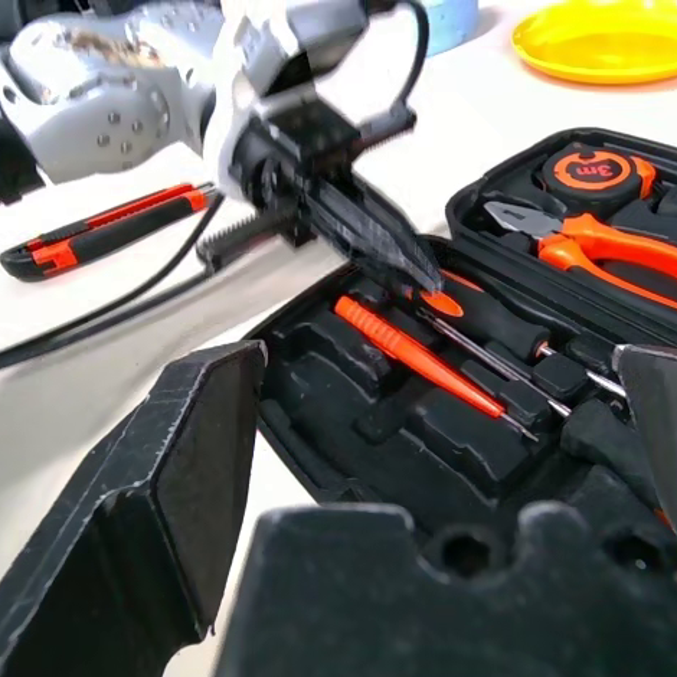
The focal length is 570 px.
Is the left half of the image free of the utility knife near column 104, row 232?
no
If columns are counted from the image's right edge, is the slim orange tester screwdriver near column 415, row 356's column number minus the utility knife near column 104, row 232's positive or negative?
negative
